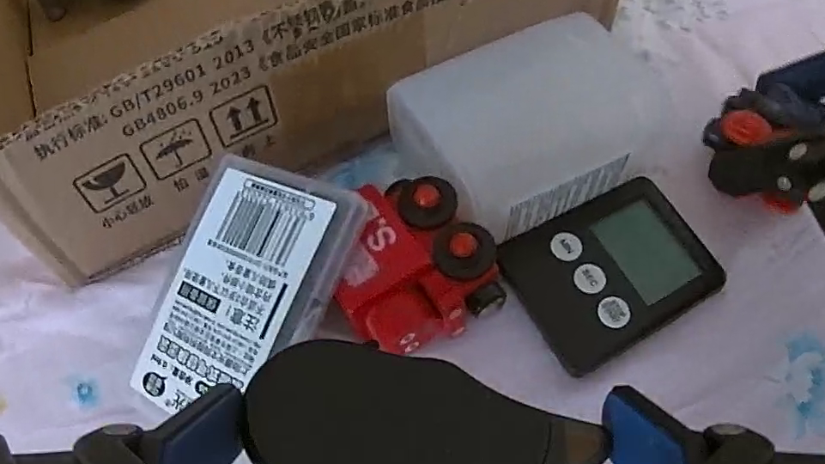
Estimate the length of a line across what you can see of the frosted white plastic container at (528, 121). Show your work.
Real size ≈ 6.4 cm
Edge pixels: (501, 39), (574, 206)
Size in pixels = √((574 − 501)² + (206 − 39)²) = 182 px
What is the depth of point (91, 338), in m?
0.202
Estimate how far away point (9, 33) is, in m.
0.238
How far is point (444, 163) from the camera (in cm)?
19.5
